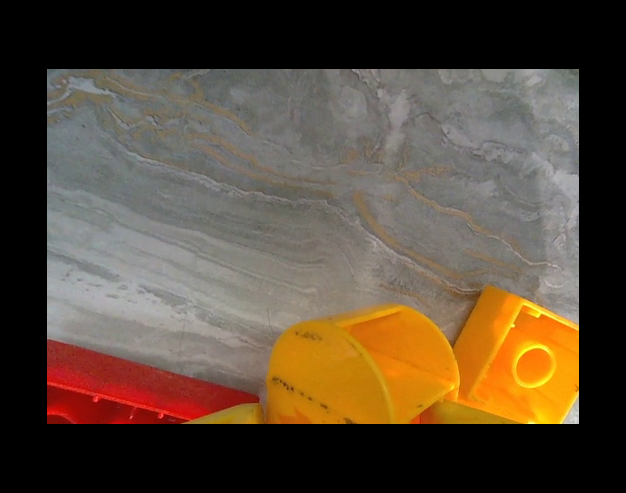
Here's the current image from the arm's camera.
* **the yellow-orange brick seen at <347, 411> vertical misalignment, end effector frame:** Up by 15 mm
